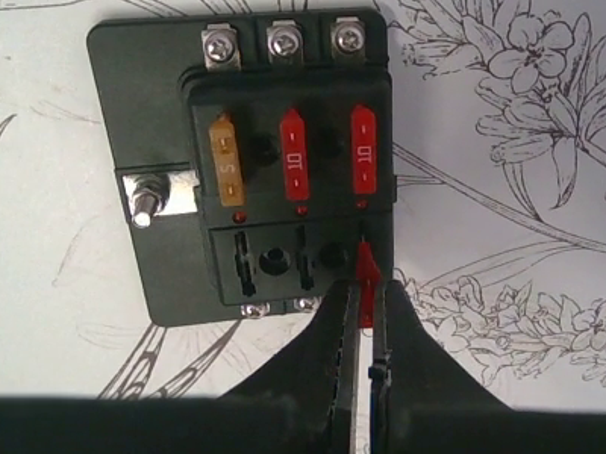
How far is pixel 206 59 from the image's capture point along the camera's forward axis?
143 mm

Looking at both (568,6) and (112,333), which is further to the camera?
(112,333)

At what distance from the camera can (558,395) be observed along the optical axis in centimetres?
21.2

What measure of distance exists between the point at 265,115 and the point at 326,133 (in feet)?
0.05

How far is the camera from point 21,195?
16.4 cm

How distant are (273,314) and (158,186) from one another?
50 millimetres

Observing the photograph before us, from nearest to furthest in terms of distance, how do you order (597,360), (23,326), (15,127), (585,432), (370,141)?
(585,432) < (370,141) < (15,127) < (23,326) < (597,360)

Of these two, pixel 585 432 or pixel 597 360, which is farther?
pixel 597 360

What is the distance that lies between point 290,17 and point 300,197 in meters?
0.04

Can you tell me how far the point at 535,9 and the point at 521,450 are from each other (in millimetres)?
144

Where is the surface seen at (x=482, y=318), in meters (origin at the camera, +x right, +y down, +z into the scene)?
(0.060, 0.031, 0.193)

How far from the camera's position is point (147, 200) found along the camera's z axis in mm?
157

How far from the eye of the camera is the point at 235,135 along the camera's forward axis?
13.4 centimetres

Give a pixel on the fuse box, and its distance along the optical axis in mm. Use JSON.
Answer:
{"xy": [247, 165], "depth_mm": 139}

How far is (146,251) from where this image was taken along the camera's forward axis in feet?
0.55

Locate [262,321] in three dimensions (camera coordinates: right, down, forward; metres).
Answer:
(-0.012, 0.029, 0.187)

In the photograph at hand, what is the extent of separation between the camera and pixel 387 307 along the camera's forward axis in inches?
4.63

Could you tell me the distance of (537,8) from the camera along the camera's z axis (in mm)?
148
